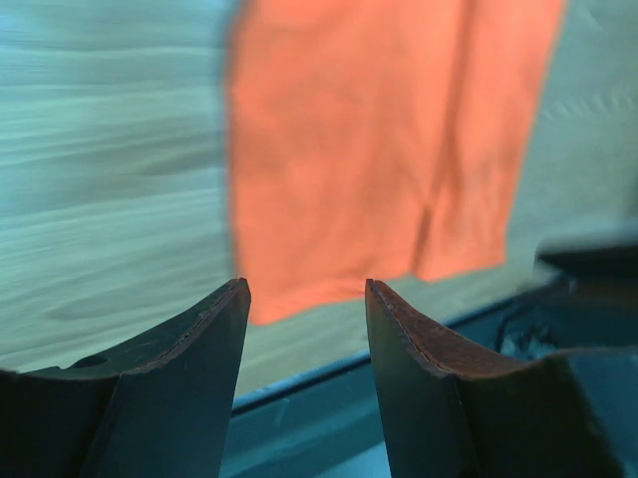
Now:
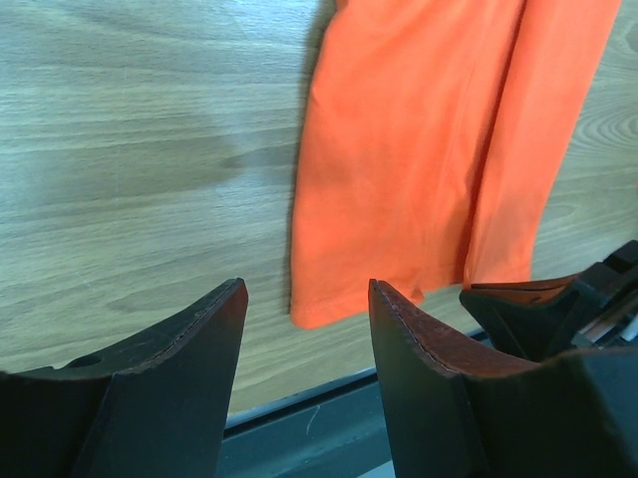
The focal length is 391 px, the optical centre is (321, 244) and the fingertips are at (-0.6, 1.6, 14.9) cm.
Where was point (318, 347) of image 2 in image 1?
[276, 343]
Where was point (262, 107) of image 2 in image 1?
[177, 112]
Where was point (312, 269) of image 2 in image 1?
[261, 268]
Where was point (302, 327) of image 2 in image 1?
[257, 324]
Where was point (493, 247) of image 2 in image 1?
[457, 232]
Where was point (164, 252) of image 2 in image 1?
[97, 261]
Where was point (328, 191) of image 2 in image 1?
[266, 191]
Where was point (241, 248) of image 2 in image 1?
[178, 252]
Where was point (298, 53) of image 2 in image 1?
[211, 55]
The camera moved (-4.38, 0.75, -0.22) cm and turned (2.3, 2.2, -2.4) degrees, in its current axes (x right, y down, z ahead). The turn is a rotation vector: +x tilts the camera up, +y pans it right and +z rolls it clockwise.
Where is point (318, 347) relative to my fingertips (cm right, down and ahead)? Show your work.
Same point in image 1: (276, 343)
Lens distortion: small
Corrected for the turn = (276, 343) rotated by (-2.3, -2.2, 2.4) degrees = (256, 358)
Shift in x = 256 - 318 = -62 px
Pixels from centre = 256 - 321 = -65 px
Depth = (focal length * move right - pixels from centre * move ahead) / shift = (391 * (-4.38) - (-65) * (-0.22)) / (-62) = (-1712.58 - 14.3) / (-62) = -1726.88 / (-62) = 27.9 cm
Right of the camera = (x - centre x) * depth / focal length = (318 - 321) * 27.9 / 391 = -0.2 cm
Down from the camera = (y - centre y) * depth / focal length = (347 - 244) * 27.9 / 391 = 7.3 cm
Offset = (right, down, depth) - fingertips = (-0.2, 7.3, 27.9) - (-0.6, 1.6, 14.9) = (0.4, 5.7, 13.0) cm
If I closed now, would that point be between the fingertips? no
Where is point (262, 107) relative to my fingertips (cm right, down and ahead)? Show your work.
Same point in image 1: (177, 112)
Lens distortion: small
Corrected for the turn = (177, 112) rotated by (-2.3, -2.2, 2.4) degrees = (167, 121)
Shift in x = 167 - 262 = -95 px
Pixels from centre = 167 - 321 = -154 px
Depth = (focal length * move right - pixels from centre * move ahead) / shift = (391 * (-4.38) - (-154) * (-0.22)) / (-95) = (-1712.58 - 33.88) / (-95) = -1746.46 / (-95) = 18.4 cm
Right of the camera = (x - centre x) * depth / focal length = (262 - 321) * 18.4 / 391 = -2.8 cm
Down from the camera = (y - centre y) * depth / focal length = (107 - 244) * 18.4 / 391 = -6.4 cm
Offset = (right, down, depth) - fingertips = (-2.8, -6.4, 18.4) - (-0.6, 1.6, 14.9) = (-2.2, -8.0, 3.5) cm
If I closed now, would that point be between the fingertips? no
